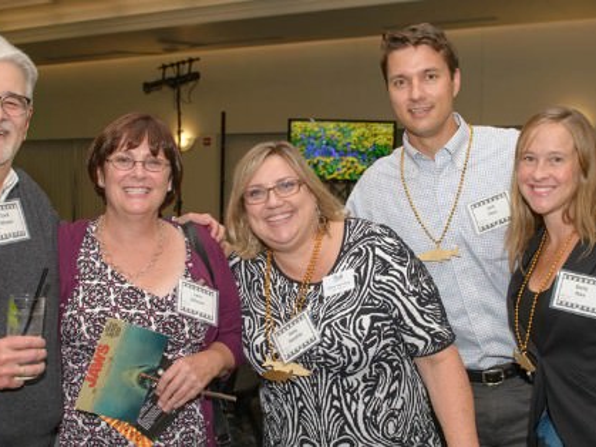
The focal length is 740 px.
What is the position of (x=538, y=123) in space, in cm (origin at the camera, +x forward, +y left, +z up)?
(198, -63, 27)

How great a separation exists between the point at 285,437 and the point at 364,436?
23 centimetres

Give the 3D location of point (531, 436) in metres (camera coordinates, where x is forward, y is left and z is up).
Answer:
(1.99, -0.62, -0.57)

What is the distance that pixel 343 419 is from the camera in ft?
5.95

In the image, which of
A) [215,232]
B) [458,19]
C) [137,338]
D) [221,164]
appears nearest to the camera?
[137,338]

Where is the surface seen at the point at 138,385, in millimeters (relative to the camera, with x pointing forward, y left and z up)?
(1833, 401, -406)

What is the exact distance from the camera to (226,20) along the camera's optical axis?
8.88 metres

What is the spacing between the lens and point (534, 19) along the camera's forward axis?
29.2ft

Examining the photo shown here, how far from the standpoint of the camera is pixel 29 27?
398 inches

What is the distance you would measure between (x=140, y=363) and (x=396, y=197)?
3.20ft

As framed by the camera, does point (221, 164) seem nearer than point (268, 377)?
No

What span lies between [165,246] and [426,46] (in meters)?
0.98

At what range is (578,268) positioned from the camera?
1856mm

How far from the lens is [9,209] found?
5.55 ft

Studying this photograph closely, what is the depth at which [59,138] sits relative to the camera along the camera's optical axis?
13176mm

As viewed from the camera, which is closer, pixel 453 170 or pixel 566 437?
pixel 566 437

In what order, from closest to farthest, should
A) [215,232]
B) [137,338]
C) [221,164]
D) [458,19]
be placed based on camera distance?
1. [137,338]
2. [215,232]
3. [458,19]
4. [221,164]

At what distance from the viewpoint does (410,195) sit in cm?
231

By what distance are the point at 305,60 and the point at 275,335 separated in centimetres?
932

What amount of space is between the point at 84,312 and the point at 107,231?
0.84 feet

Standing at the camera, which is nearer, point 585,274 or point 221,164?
point 585,274

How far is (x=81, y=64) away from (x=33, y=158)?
221cm

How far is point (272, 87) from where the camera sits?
36.5ft
